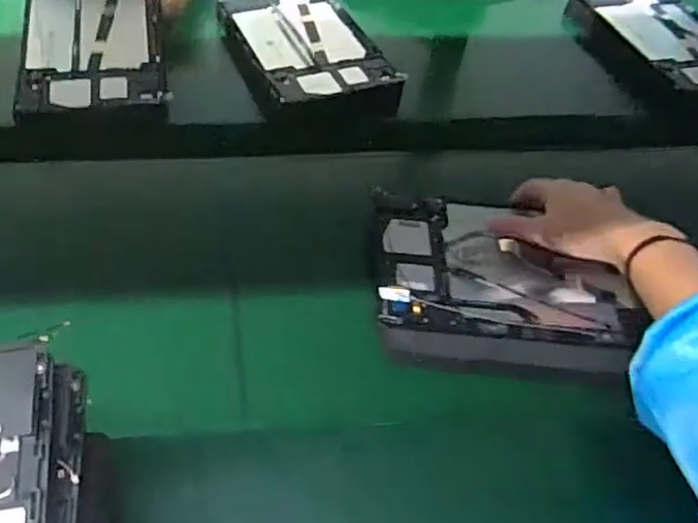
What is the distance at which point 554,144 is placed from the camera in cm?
81.0

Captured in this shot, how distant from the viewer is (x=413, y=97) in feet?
3.539

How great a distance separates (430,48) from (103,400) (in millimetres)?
778

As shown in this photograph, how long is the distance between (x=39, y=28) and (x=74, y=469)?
3.615ft

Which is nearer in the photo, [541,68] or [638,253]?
[638,253]

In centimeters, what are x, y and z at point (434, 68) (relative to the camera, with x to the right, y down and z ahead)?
(13.8, -32.1, 105.7)

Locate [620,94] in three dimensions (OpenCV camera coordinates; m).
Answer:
(0.370, -0.233, 0.912)

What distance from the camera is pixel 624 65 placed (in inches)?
35.39

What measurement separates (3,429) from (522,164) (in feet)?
2.359

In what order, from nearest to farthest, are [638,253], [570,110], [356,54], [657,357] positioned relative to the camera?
[657,357] < [638,253] < [356,54] < [570,110]

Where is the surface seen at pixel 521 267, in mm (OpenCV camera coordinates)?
(148, 4, 575)

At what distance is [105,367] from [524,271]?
0.364 meters

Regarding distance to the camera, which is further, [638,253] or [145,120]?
[145,120]

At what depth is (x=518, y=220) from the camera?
1.908 feet

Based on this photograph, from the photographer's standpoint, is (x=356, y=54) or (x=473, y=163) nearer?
(x=356, y=54)

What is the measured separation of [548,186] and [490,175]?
262 millimetres

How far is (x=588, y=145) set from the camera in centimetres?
79.0

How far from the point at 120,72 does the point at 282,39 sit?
0.670 ft

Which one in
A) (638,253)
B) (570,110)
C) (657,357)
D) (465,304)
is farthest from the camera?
(570,110)

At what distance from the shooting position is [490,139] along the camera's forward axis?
32.96 inches

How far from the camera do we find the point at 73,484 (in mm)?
259

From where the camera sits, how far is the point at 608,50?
0.919m

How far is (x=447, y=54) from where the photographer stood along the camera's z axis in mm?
1045
